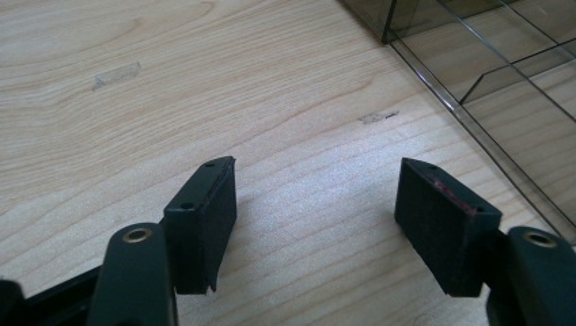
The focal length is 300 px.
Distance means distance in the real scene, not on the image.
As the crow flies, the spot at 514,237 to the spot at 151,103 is 0.14 meters.
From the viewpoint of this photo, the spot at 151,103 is 0.13 meters away.
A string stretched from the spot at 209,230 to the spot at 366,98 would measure 0.10 meters.
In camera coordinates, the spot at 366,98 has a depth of 0.14 meters.
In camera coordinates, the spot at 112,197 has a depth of 0.11 meters.
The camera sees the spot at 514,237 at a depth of 0.06 meters.
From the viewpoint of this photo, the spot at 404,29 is 0.15 meters away.
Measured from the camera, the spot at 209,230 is 0.07 meters away.
